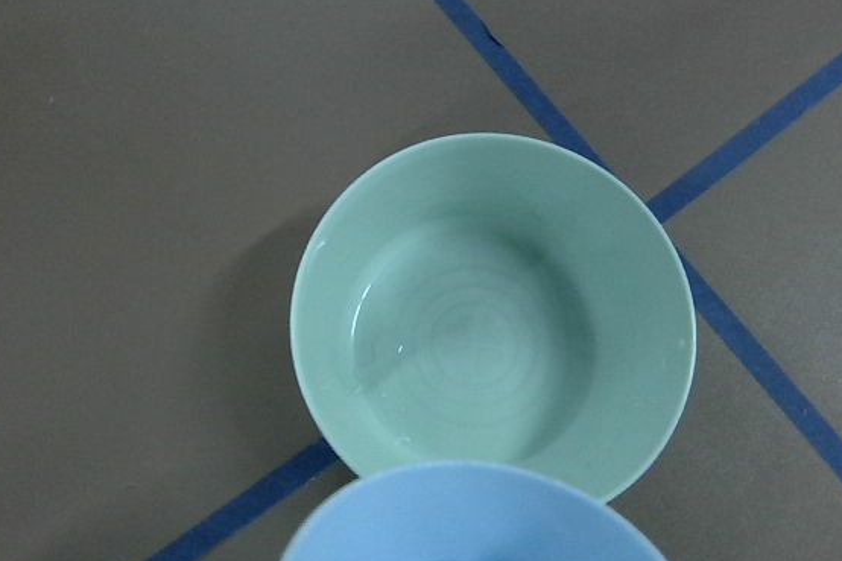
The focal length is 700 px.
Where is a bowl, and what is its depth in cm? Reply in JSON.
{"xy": [491, 304], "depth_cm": 24.7}
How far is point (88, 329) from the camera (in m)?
0.247
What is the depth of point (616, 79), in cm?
27.4
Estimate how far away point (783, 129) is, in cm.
27.0
